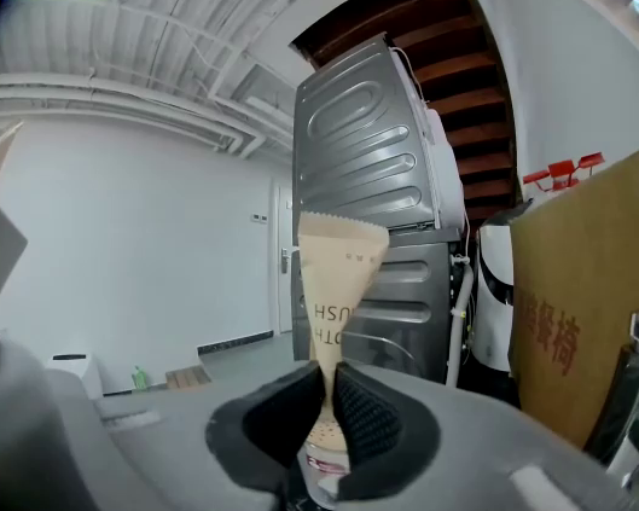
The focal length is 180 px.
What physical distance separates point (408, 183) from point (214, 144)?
2.169 meters

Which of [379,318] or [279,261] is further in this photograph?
[279,261]

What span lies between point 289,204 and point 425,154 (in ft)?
7.666

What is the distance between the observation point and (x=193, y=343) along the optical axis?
154.5 centimetres

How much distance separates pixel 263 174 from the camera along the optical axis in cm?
230.6

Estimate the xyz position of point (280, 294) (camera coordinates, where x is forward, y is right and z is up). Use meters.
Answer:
(2.344, -0.511, -0.505)

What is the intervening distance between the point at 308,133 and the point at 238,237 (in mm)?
1651

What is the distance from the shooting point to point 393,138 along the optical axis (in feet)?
1.421

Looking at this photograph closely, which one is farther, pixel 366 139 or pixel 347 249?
pixel 366 139

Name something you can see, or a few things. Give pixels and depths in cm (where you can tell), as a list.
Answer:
- printed pack [338, 285]: 9.4 cm
- cup [318, 462]

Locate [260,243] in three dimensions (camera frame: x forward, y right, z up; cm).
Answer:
(221.3, -73.1, 15.5)

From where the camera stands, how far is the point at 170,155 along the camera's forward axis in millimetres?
1485

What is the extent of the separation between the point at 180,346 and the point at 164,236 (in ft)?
3.567

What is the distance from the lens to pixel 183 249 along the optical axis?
1.580 m

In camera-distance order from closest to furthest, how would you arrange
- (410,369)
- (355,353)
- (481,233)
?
(410,369)
(355,353)
(481,233)

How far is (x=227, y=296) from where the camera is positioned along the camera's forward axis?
1.866 metres

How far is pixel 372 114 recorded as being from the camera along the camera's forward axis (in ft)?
1.556

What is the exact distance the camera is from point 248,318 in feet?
6.587
